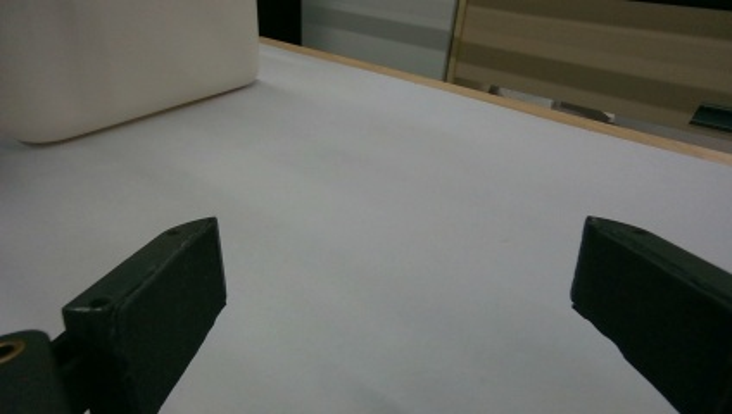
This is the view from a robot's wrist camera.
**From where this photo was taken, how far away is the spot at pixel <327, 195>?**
Estimated at 260 mm.

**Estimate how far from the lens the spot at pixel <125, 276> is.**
65 mm or so.

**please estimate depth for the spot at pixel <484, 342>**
Roughly 171 mm from the viewpoint.

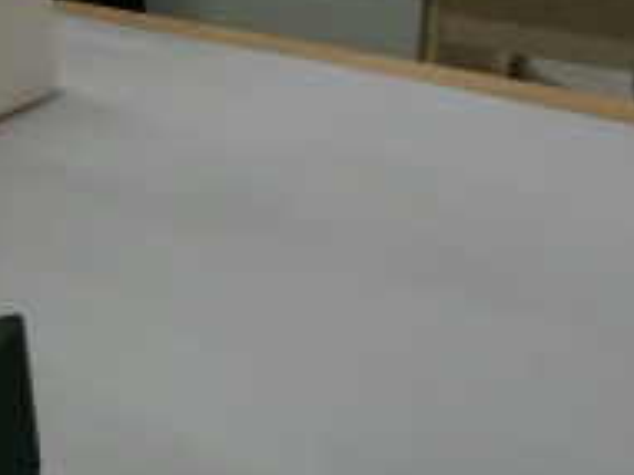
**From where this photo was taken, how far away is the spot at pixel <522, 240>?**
Estimated at 298 mm.

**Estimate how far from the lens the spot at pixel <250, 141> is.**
382 mm or so.

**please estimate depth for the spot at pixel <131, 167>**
Roughly 357 mm from the viewpoint.

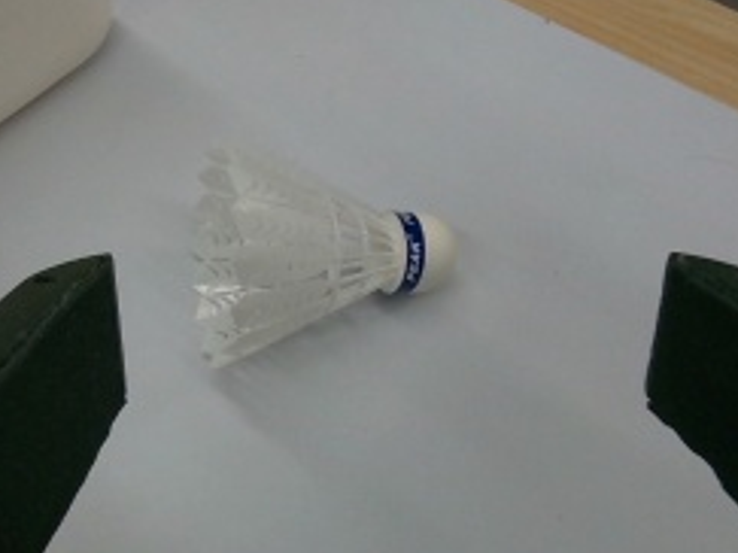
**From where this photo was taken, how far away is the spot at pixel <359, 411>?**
Estimated at 200 mm.

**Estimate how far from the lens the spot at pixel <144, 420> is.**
192 mm or so.

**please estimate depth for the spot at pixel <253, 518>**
Roughly 183 mm from the viewpoint.

